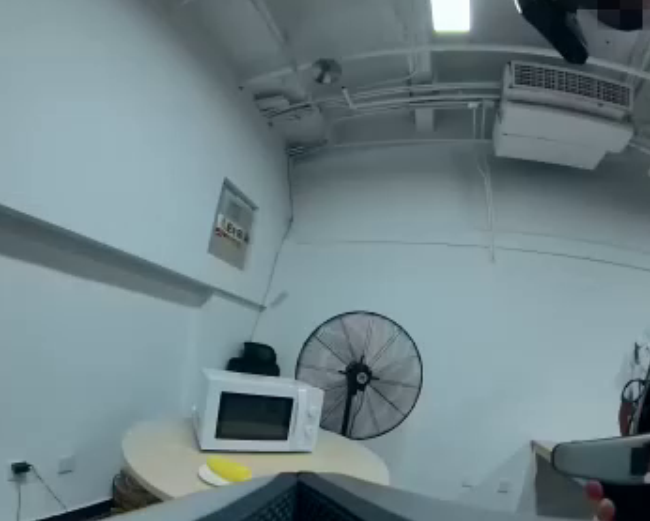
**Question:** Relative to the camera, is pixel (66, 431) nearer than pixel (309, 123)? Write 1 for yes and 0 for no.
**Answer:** 1

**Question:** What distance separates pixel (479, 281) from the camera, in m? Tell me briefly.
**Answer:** That's 2.08 meters.

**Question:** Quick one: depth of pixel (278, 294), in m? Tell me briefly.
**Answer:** Its depth is about 2.49 meters.

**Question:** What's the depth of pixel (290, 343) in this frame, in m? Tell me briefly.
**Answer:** The camera is 2.29 meters from pixel (290, 343).

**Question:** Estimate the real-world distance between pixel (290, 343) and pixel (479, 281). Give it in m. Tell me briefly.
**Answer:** I get 1.58 meters.

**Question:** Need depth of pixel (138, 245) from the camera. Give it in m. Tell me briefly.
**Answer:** Somewhere near 1.26 meters.

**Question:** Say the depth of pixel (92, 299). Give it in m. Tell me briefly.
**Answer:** About 1.12 meters.

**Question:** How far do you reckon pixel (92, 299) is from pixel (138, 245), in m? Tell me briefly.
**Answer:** Close to 0.36 meters.

